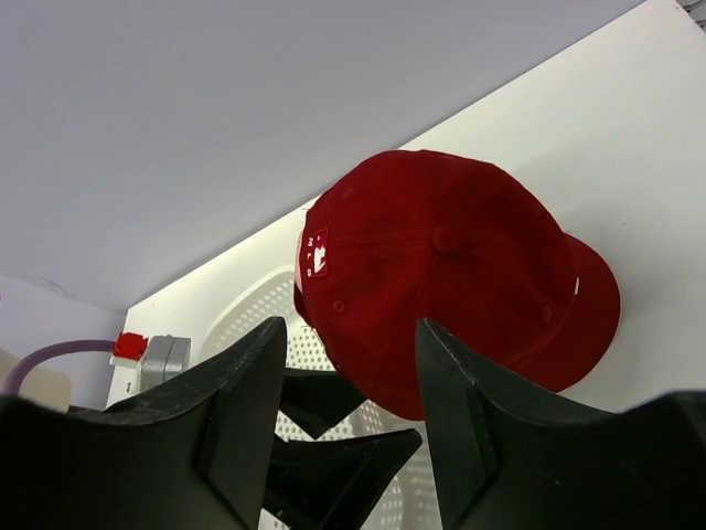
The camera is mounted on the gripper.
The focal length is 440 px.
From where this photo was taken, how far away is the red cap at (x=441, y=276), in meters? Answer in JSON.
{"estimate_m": 0.237}
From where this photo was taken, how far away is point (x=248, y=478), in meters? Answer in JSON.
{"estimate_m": 0.094}
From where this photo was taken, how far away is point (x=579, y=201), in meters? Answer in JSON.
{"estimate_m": 0.430}
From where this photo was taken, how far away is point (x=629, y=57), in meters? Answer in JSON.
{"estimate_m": 0.459}
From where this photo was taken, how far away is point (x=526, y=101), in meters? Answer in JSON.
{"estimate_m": 0.521}
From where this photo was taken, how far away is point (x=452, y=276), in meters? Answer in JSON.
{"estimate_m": 0.238}
